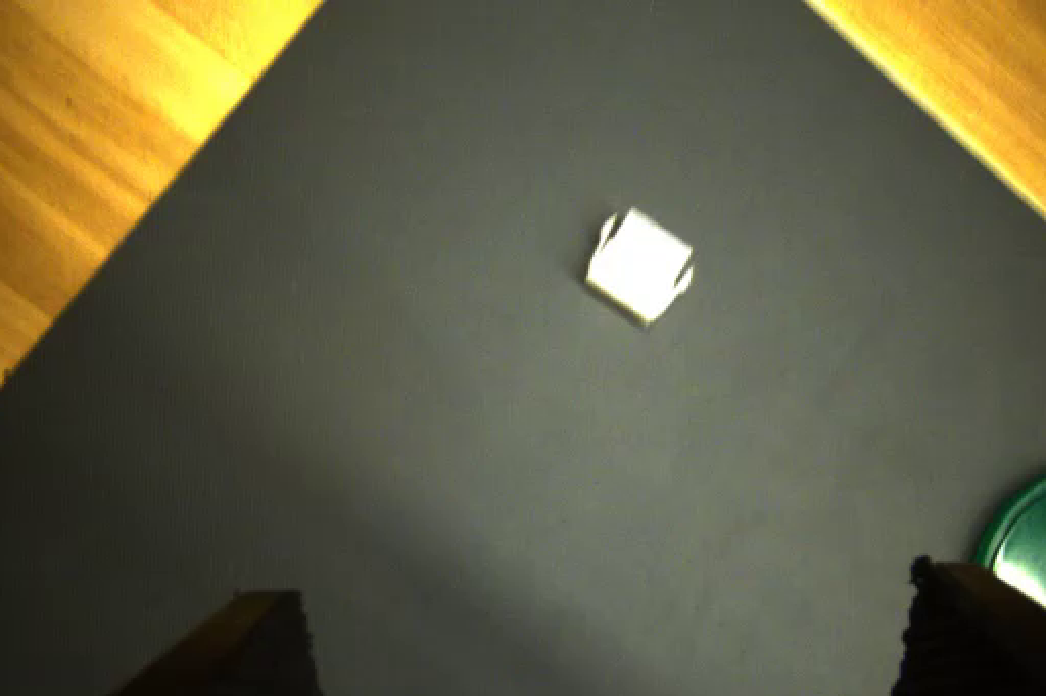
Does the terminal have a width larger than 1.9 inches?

no

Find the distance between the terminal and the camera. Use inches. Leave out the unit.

12.0

